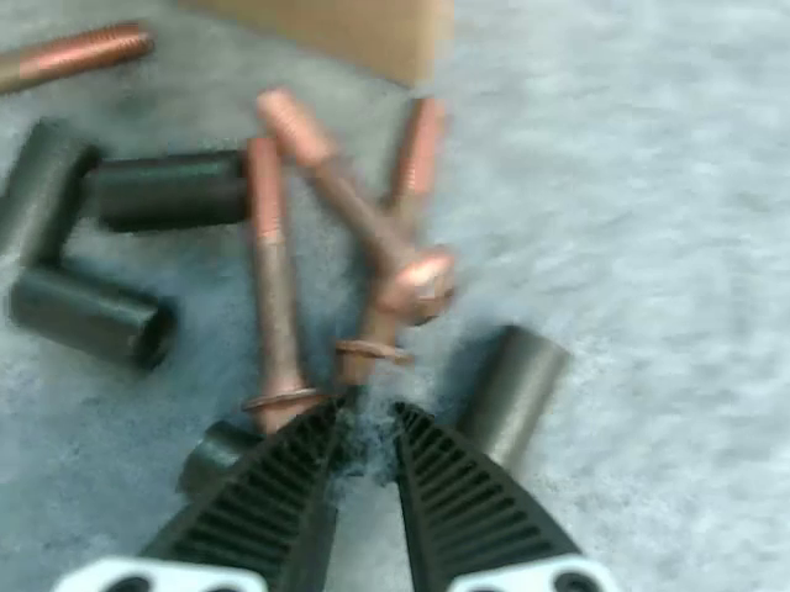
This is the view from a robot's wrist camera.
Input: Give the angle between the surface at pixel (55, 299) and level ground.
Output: approx. 11°
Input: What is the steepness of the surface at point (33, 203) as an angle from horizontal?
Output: approx. 25°
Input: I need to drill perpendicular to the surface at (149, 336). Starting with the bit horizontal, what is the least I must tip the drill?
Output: approx. 1°
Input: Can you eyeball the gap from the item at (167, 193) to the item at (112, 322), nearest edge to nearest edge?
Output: approx. 12 mm
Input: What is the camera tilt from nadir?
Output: approx. 9°
